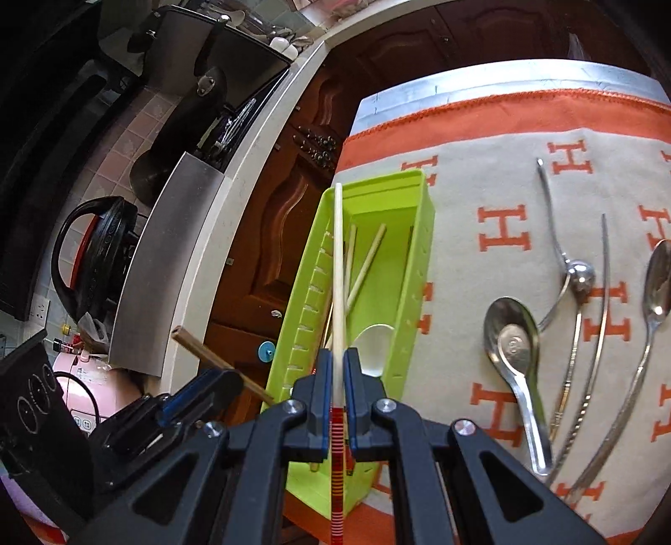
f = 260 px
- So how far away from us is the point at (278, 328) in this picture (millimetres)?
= 441
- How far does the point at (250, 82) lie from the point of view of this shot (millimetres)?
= 615
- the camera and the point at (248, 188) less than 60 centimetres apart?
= Yes
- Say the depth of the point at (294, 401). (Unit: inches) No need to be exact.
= 3
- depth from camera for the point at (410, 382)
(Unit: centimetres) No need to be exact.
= 19
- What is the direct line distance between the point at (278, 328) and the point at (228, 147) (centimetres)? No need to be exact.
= 40
